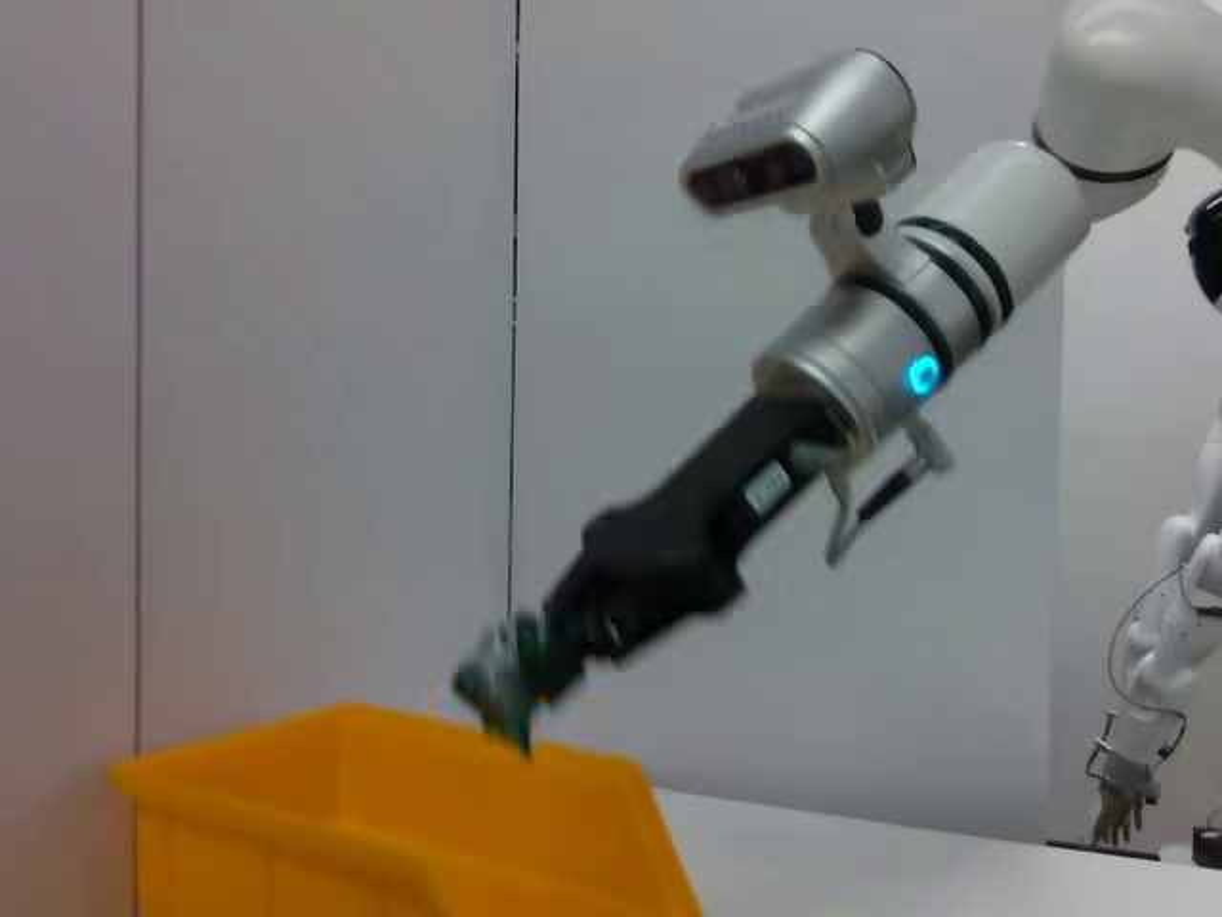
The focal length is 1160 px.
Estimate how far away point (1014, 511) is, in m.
0.81
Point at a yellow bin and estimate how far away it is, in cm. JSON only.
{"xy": [354, 810], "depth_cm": 59.9}
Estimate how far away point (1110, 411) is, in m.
2.30
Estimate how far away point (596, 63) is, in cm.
87.9
